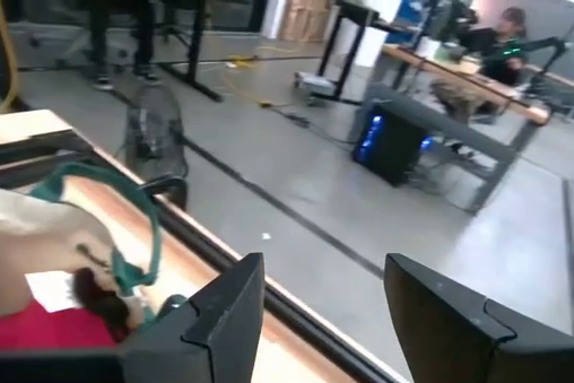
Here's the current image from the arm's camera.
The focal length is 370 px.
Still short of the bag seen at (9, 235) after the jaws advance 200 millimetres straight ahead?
no
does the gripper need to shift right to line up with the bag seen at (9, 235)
no
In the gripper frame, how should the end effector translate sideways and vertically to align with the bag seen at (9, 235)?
228 millimetres to the left, 64 millimetres down
